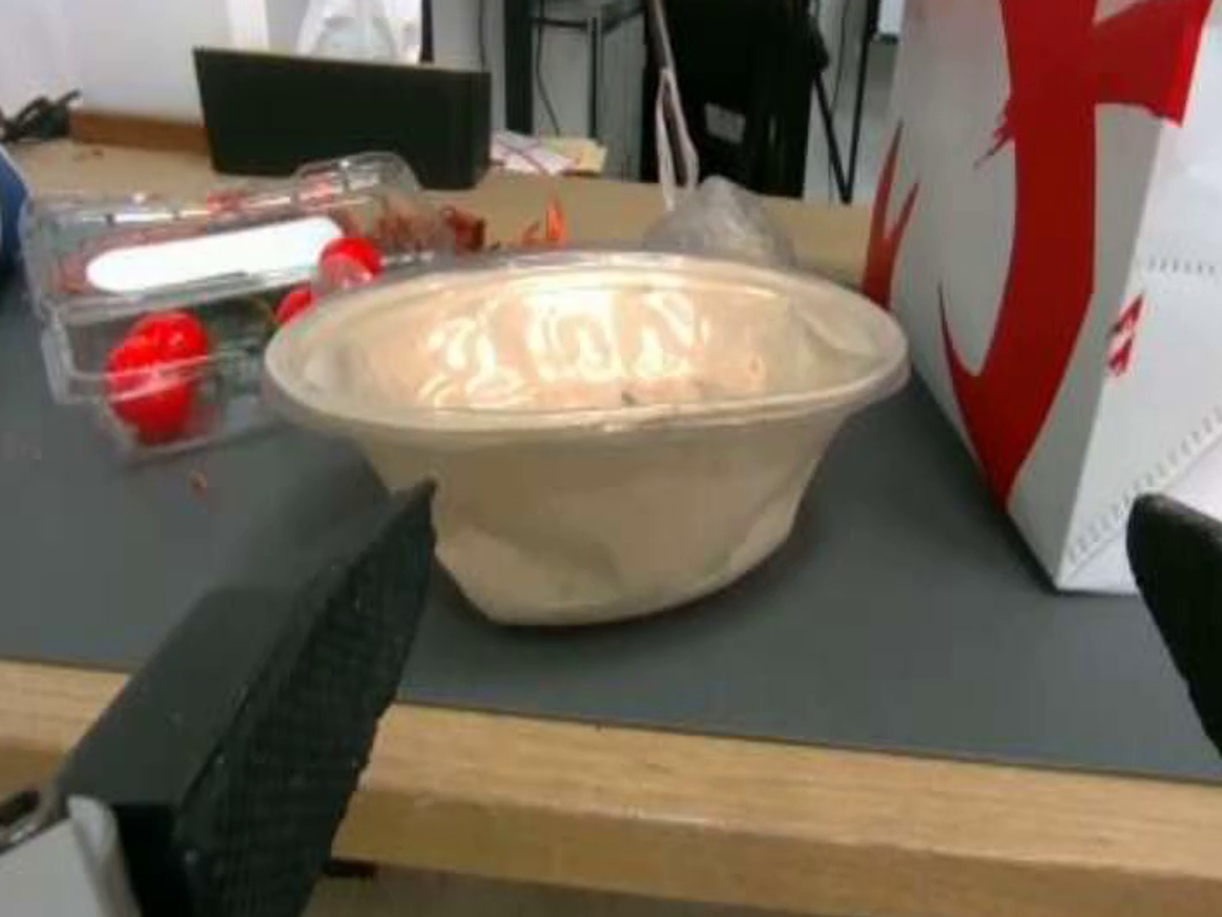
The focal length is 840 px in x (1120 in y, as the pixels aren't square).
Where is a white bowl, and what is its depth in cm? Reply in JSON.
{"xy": [620, 418], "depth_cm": 22.5}
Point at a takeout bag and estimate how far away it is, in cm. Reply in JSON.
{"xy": [1202, 216], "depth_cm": 27.5}
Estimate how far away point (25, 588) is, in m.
0.281
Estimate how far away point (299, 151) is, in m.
0.737
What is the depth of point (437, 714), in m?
0.252
